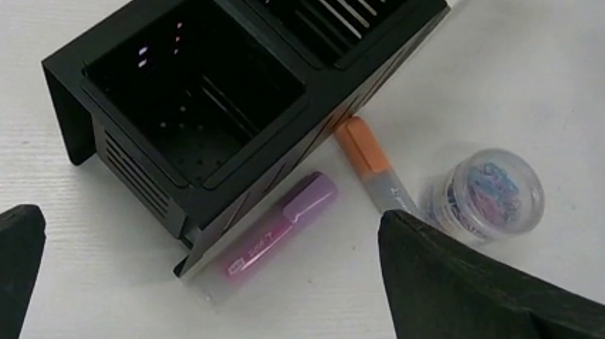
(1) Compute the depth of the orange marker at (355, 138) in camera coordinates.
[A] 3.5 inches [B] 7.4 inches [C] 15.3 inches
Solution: C
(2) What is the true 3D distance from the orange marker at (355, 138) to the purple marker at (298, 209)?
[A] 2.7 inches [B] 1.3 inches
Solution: A
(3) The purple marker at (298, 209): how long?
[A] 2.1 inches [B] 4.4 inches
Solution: B
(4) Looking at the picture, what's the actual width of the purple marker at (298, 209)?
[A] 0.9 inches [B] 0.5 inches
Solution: A
